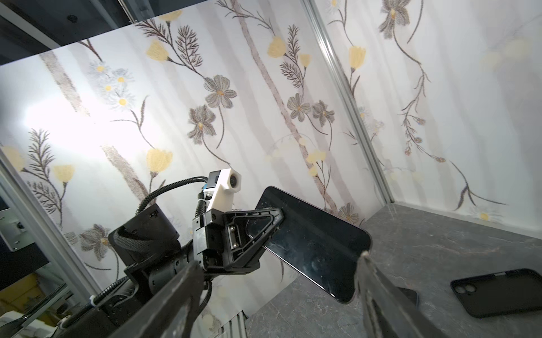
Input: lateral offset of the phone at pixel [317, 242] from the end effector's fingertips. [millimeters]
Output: Taken left-right from the claw, the phone at pixel [317, 242] is located 46mm right.
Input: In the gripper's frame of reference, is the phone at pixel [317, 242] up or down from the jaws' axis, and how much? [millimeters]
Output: For the arm to point straight at the phone at pixel [317, 242], its up/down shift in the gripper frame is 86mm down.
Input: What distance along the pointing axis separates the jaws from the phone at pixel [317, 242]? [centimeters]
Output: The approach-axis offset between the TCP and the phone at pixel [317, 242] is 9cm.
